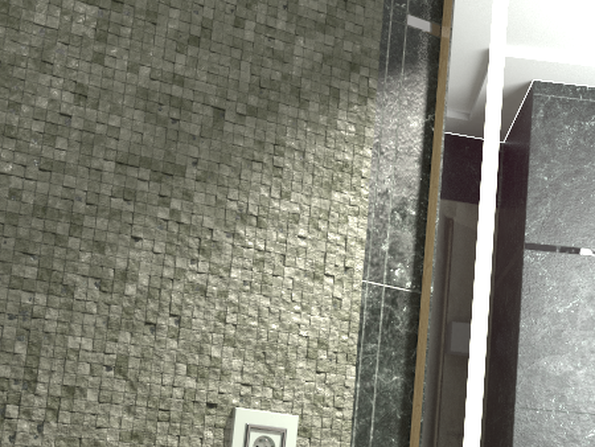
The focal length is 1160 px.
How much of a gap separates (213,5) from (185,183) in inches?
13.5

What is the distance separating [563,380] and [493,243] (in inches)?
12.5

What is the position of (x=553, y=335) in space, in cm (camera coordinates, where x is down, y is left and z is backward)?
(23, -52, -232)

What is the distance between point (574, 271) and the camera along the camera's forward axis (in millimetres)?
2381

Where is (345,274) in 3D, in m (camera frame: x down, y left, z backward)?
(0.10, -0.09, -2.19)

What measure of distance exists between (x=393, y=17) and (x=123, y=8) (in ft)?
1.83

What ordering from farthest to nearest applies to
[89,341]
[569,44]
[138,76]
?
[569,44] → [138,76] → [89,341]

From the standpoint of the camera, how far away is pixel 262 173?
2.15 meters

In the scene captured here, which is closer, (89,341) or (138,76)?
(89,341)

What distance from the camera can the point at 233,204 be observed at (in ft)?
6.95

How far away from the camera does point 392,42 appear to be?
92.3 inches

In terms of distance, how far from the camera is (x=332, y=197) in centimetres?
221

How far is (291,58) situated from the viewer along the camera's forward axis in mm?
2231

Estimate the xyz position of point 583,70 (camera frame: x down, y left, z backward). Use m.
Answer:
(-0.34, -0.63, -2.50)

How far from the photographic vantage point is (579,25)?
2523 millimetres

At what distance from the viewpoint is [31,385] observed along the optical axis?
74.8 inches

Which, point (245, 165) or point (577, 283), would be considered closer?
point (245, 165)

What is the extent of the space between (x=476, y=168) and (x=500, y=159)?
0.22 ft

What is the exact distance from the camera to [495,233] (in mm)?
2310

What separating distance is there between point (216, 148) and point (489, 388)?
2.29ft

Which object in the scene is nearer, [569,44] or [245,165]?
[245,165]

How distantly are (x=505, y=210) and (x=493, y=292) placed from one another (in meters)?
0.18

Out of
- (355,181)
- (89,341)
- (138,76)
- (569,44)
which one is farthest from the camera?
(569,44)
